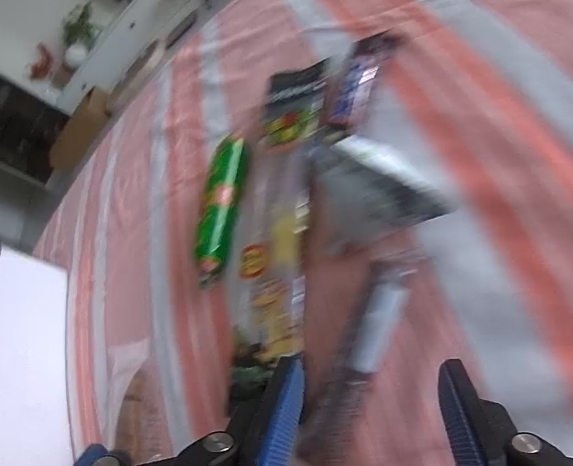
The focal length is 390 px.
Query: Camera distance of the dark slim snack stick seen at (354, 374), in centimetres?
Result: Depth: 13.4 centimetres.
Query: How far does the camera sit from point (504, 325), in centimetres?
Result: 12.0 centimetres.
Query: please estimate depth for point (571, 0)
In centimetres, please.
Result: The depth is 14.4 centimetres.
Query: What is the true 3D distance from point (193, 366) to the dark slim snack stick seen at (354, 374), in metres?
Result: Looks like 0.119 metres.
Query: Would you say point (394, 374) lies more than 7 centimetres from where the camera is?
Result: Yep.
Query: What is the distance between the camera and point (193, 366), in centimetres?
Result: The depth is 21.7 centimetres.
